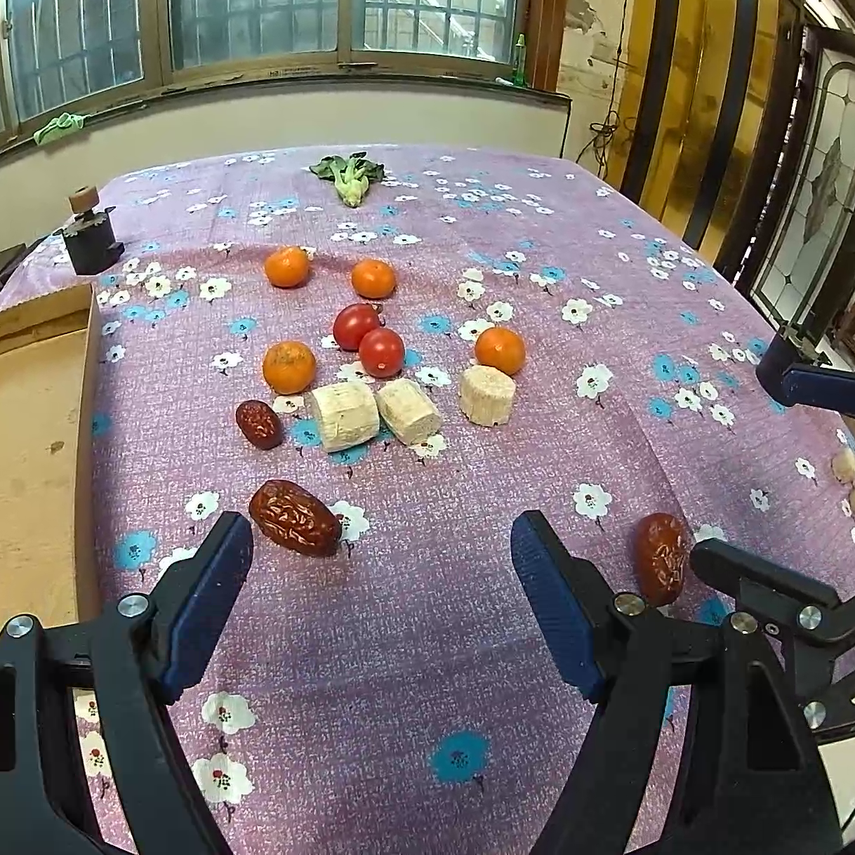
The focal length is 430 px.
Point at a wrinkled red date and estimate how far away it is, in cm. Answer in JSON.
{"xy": [290, 517], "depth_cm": 18.3}
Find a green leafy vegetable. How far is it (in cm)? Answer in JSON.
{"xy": [353, 175], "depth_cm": 50.1}
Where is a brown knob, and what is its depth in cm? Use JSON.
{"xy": [84, 200], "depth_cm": 33.8}
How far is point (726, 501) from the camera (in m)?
0.21
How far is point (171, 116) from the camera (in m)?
1.04
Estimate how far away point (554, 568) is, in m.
0.09
